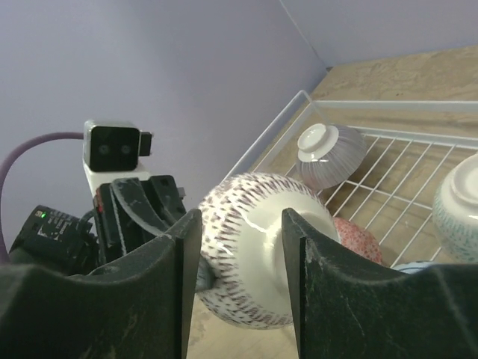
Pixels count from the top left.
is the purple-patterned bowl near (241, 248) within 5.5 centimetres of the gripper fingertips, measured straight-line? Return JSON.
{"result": true}
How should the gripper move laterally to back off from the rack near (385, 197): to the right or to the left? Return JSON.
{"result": "left"}
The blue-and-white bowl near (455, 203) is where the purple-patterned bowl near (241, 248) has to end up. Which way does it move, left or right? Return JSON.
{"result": "right"}
